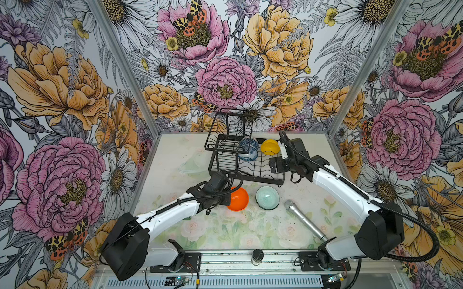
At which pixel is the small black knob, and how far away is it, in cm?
(257, 254), 68.6 cm
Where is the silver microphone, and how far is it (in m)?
(289, 204), 0.879 m
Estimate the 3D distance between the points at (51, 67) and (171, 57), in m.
0.466
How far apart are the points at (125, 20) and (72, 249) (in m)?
0.913
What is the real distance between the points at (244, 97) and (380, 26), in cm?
68.3
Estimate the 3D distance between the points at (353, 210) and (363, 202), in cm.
3.9
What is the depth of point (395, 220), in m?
0.432
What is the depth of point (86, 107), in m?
0.691
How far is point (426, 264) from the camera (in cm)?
65.6
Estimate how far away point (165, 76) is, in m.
0.971
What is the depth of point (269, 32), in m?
0.824
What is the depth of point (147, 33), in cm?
81.9
